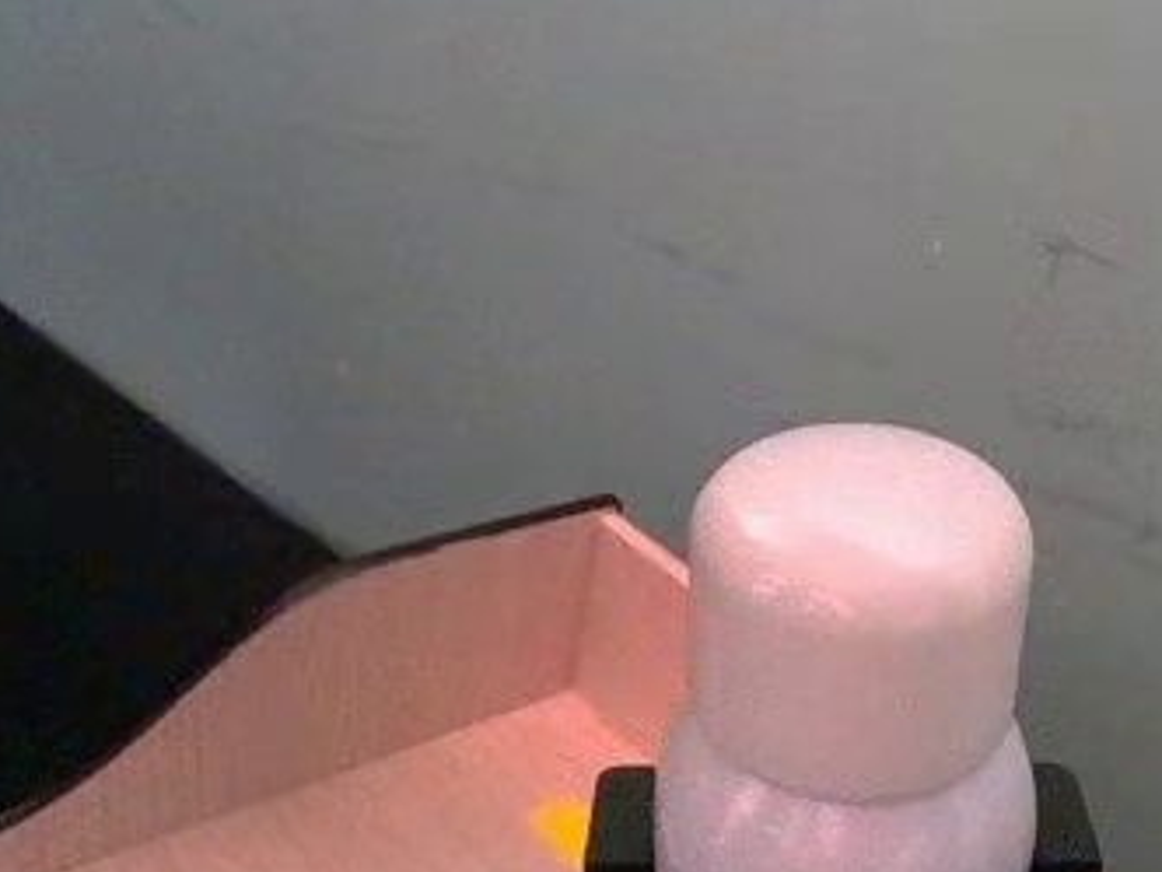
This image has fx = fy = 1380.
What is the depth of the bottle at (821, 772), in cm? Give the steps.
Actual size ≈ 3.8 cm
Endpoints: (659, 772), (1030, 772)
Size in pixels = 1030 - 659 = 371 px
Distance from the camera = focal length × actual size / size in pixels = 1380 × 3.8 / 371 = 14.1 cm
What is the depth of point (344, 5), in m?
0.487
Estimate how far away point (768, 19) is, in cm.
37.4
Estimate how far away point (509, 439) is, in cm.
48.0
